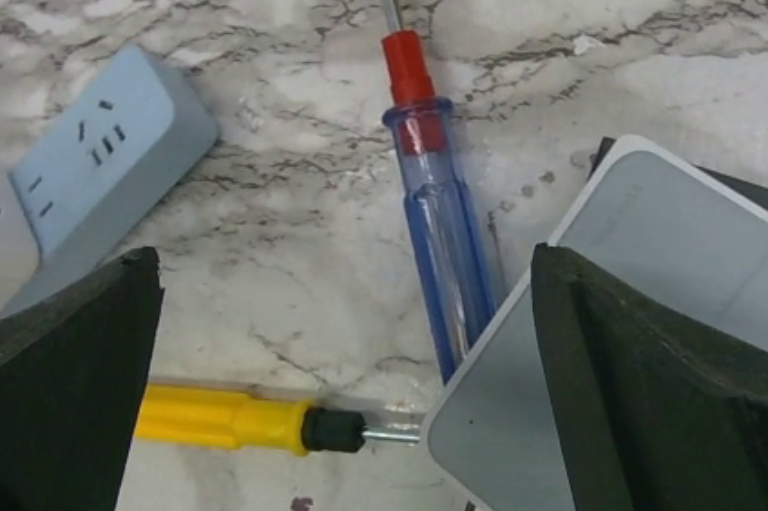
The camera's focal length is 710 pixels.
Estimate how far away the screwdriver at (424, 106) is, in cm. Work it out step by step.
Actual span ≈ 2.1 cm
Opposite edges: (384, 115), (448, 101)
Apparent span = sqrt((448 - 384)^2 + (115 - 101)^2) = 66 px
Depth = focal length * actual span / apparent span = 710 * 2.1 / 66 = 22.6 cm
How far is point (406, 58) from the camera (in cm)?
23.3
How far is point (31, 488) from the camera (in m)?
0.093
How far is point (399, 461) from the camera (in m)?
0.240
